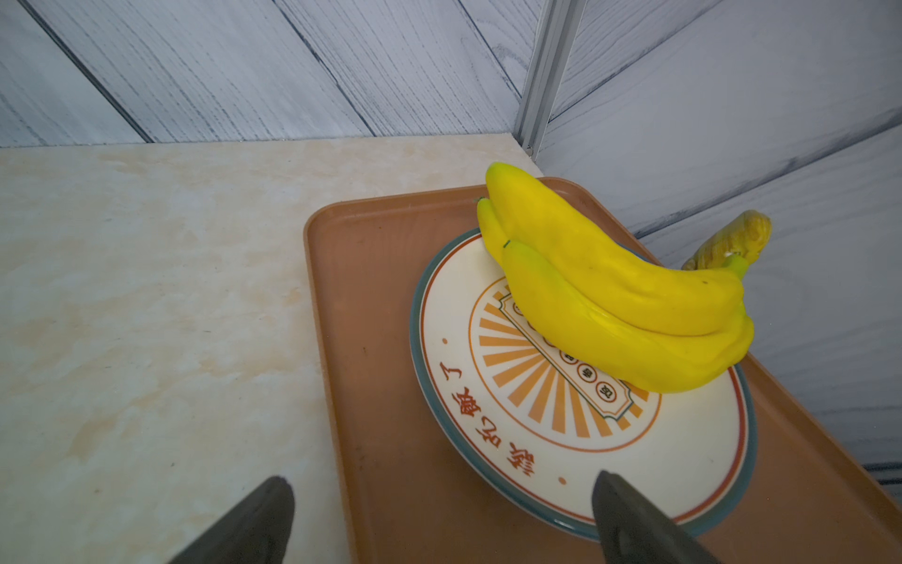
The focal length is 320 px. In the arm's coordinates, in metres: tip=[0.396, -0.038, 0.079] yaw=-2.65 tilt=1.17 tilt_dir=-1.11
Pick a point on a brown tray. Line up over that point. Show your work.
Brown tray: pixel (424, 512)
Going straight down, the gripper lands at: (433, 510)
Gap right in the picture ≈ -0.004 m
Gap up in the picture ≈ 0.000 m
Picture right, in the arm's axes = (cos(yaw), sin(yaw)) = (cos(-2.65), sin(-2.65)) = (-0.882, -0.472)
Picture up, in the arm's axes = (-sin(yaw), cos(yaw)) = (0.472, -0.882)
Move = gap right × picture right + gap up × picture up = -0.004 × (-0.882, -0.472) + 0.000 × (0.472, -0.882) = (0.004, 0.002) m
Goal = tip + move = (0.396, -0.038) + (0.004, 0.002) = (0.400, -0.036) m
Distance to move = √(0.004² + 0.002²) = 0.004 m
Lined up before the move (within 0.02 m)? 0.004 < 0.02, so yes
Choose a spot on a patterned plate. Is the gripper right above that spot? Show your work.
Patterned plate: pixel (540, 419)
Going straight down, the gripper lands at: (433, 510)
Gap right in the picture ≈ 0.054 m
Gap up in the picture ≈ 0.038 m
Picture right, in the arm's axes = (cos(yaw), sin(yaw)) = (cos(-2.65), sin(-2.65)) = (-0.882, -0.472)
Picture up, in the arm's axes = (-sin(yaw), cos(yaw)) = (0.472, -0.882)
Move = gap right × picture right + gap up × picture up = 0.054 × (-0.882, -0.472) + 0.038 × (0.472, -0.882) = (-0.030, -0.059) m
Goal = tip + move = (0.396, -0.038) + (-0.030, -0.059) = (0.366, -0.097) m
Distance to move = √((-0.030)² + (-0.059)²) = 0.066 m
Lined up (within 0.02 m)? 0.066 ≥ 0.02, so no
